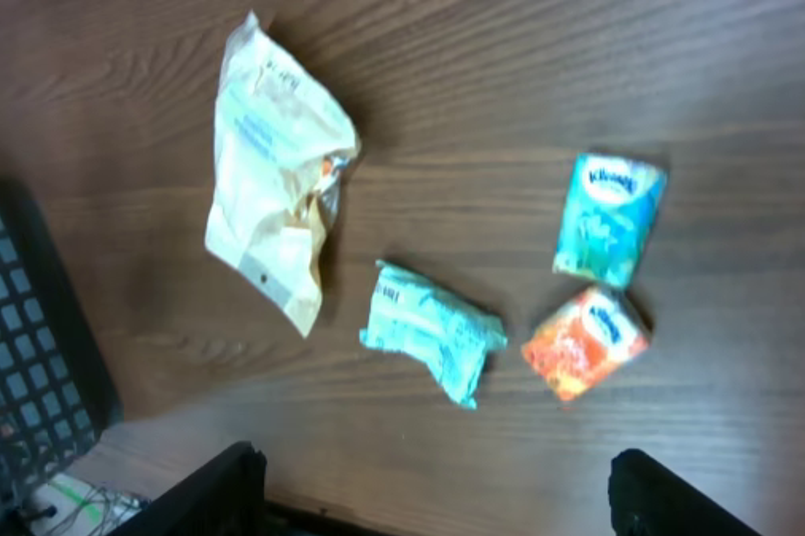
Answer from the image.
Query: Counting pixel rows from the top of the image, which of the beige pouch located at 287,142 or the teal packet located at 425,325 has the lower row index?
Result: the beige pouch
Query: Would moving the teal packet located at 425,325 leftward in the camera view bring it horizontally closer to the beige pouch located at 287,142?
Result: yes
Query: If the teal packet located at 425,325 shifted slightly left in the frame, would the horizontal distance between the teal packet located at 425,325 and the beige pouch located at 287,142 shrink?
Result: yes
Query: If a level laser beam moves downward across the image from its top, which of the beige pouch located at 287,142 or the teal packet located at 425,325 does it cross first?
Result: the beige pouch
